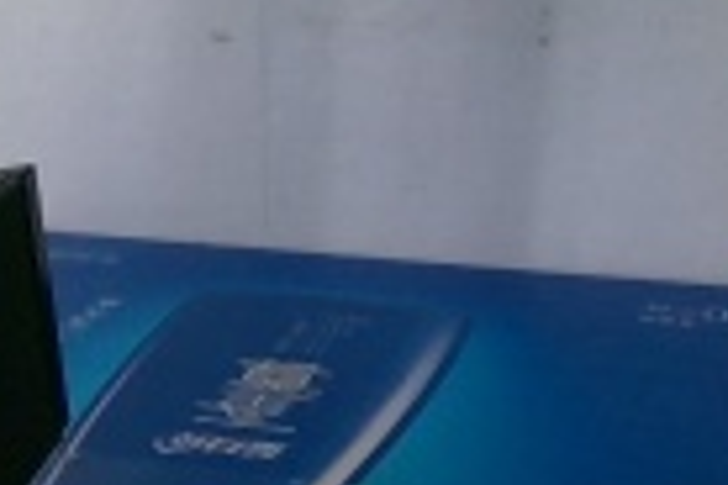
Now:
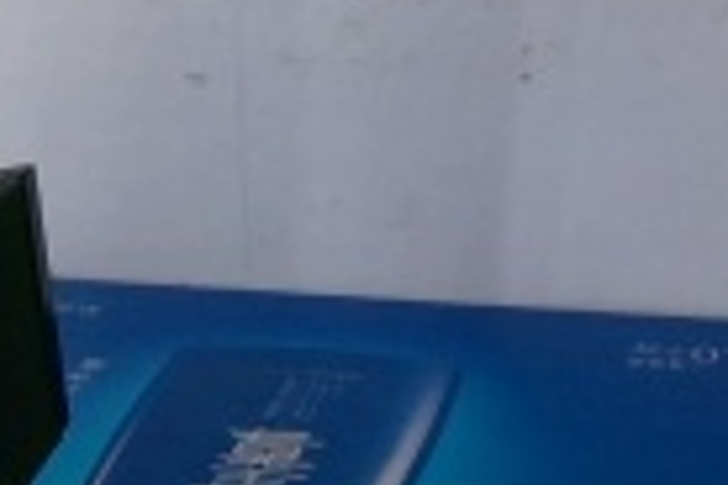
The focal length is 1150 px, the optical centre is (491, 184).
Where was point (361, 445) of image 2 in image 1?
[369, 377]
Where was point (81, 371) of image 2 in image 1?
[97, 313]
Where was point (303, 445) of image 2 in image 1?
[312, 375]
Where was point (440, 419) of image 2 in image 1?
[449, 358]
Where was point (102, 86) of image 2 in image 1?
[128, 44]
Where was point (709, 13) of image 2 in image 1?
out of view
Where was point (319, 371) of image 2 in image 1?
[331, 316]
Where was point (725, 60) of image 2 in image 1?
out of view
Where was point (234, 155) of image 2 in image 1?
[255, 114]
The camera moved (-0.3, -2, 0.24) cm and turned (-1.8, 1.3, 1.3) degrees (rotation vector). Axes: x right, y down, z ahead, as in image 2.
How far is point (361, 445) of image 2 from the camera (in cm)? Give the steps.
Same point in image 1: (369, 377)
Lens distortion: small
Corrected for the turn = (369, 377) rotated by (1.8, -1.3, -1.3) degrees = (347, 343)
Parallax in y = 343 - 445 = -102 px
Pixels from centre = 343 - 184 = 159 px
Depth = (focal length · move down - pixels from centre · move ahead) / parallax = (1150 · (-2) - 159 · 0.24) / (-102) = (-2300 - 38.16) / (-102) = -2338.16 / (-102) = 22.9 cm
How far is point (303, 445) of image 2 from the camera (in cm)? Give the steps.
Same point in image 1: (312, 375)
Lens distortion: small
Corrected for the turn = (312, 375) rotated by (1.8, -1.3, -1.3) degrees = (290, 343)
Parallax in y = 343 - 445 = -102 px
Pixels from centre = 343 - 184 = 159 px
Depth = (focal length · move down - pixels from centre · move ahead) / parallax = (1150 · (-2) - 159 · 0.24) / (-102) = (-2300 - 38.16) / (-102) = -2338.16 / (-102) = 22.9 cm
